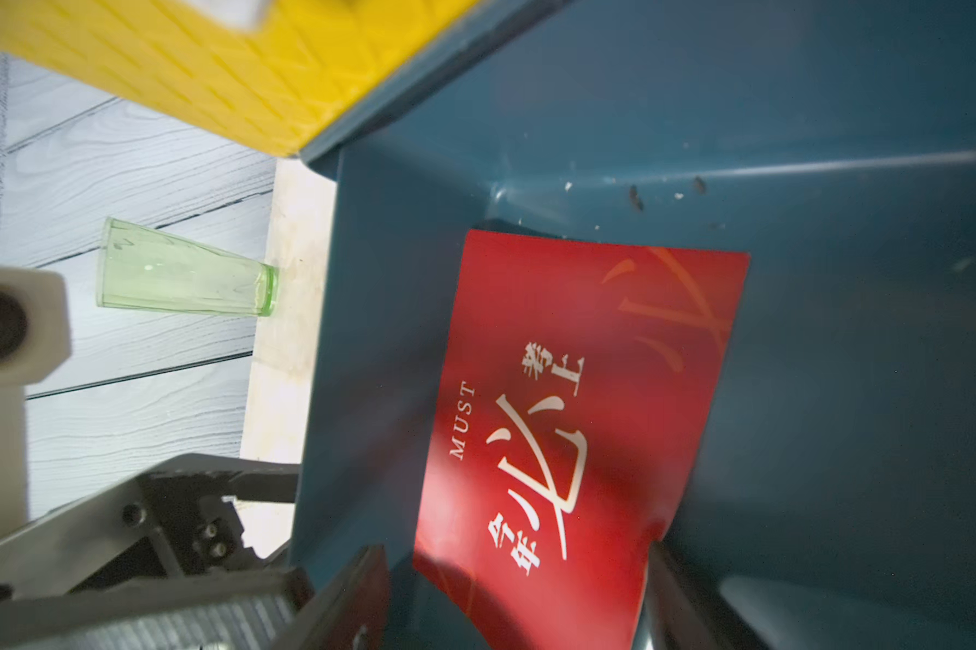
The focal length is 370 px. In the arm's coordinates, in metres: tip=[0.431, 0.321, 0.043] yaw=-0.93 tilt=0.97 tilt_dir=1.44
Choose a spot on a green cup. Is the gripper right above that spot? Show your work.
Green cup: at (158, 271)
Going straight down, the gripper lands at: (544, 536)
Offset right in the image ≈ -0.414 m
Offset up in the image ≈ 0.144 m
Image right, in the arm's axes = (cos(yaw), sin(yaw)) = (cos(-0.93), sin(-0.93)) = (0.598, -0.802)
Image up, in the arm's axes = (-sin(yaw), cos(yaw)) = (0.802, 0.598)
Move = offset right · image right + offset up · image up = -0.414 · (0.598, -0.802) + 0.144 · (0.802, 0.598) = (-0.132, 0.418) m
New position = tip + move = (0.431, 0.321) + (-0.132, 0.418) = (0.299, 0.739) m
Distance to move = √((-0.132)² + 0.418²) = 0.438 m
Lined up (within 0.02 m)? 0.438 ≥ 0.02, so no
